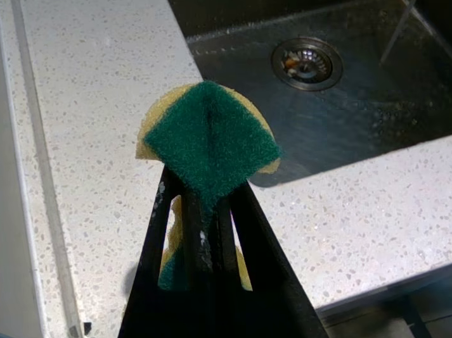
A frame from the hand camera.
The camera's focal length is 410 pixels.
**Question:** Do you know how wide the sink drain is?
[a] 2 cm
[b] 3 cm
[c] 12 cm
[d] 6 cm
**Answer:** [c] 12 cm

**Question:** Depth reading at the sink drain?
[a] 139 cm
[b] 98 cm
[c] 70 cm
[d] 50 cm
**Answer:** [c] 70 cm

